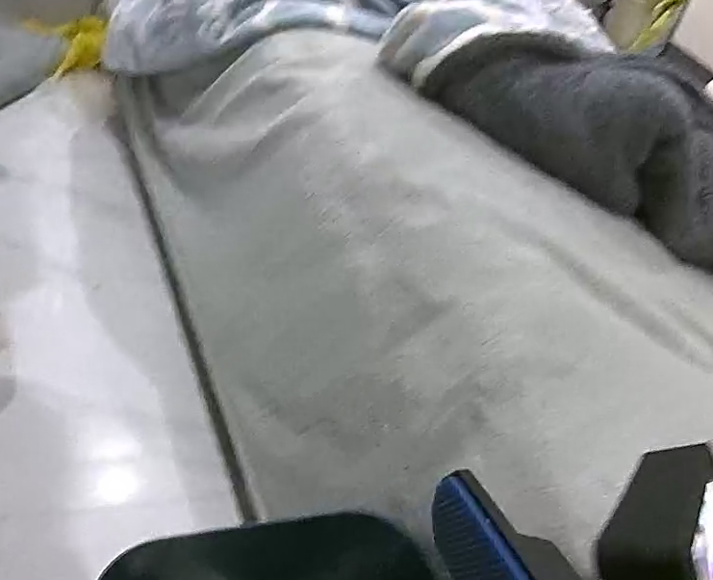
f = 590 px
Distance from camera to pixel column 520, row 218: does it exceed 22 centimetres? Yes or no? yes
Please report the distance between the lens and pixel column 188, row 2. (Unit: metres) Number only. 0.681
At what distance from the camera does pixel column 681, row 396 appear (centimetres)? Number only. 33.6
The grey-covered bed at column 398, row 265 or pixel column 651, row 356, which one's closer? pixel column 651, row 356
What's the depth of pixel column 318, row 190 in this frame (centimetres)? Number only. 50.6
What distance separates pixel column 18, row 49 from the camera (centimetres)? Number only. 109.0
